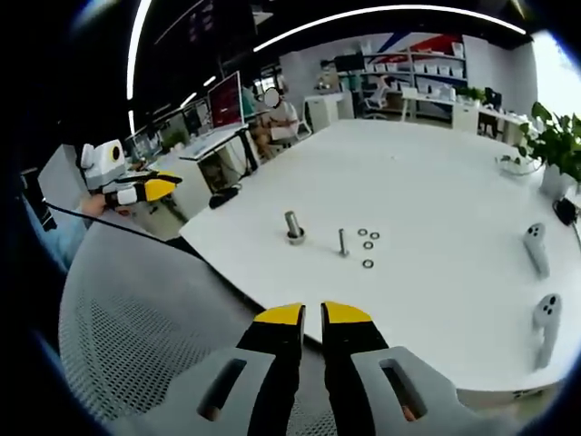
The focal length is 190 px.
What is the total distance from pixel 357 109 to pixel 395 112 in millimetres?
1206

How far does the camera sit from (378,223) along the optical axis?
37.7 centimetres

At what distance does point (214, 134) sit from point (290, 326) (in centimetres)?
95.2

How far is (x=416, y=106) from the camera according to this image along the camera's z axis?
3631 mm

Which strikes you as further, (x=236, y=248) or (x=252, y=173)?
(x=252, y=173)

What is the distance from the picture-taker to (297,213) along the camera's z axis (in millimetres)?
467

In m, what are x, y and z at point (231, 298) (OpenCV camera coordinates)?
(-0.136, 0.152, 0.322)

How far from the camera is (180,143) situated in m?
2.544

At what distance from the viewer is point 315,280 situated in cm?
31.0

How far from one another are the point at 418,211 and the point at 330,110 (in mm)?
3462

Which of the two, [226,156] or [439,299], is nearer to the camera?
[439,299]

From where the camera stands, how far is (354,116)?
3.562m

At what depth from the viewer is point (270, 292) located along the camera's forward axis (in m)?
0.308

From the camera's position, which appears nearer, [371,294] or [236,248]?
[371,294]

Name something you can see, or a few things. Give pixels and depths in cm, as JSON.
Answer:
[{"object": "thin upright stud", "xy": [342, 242], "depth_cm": 31.6}, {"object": "white table", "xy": [436, 182], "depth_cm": 43.9}]

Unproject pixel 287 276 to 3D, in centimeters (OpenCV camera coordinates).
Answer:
(-2.8, 10.3, 32.8)

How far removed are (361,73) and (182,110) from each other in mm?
5021

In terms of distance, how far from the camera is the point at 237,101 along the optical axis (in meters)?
0.658
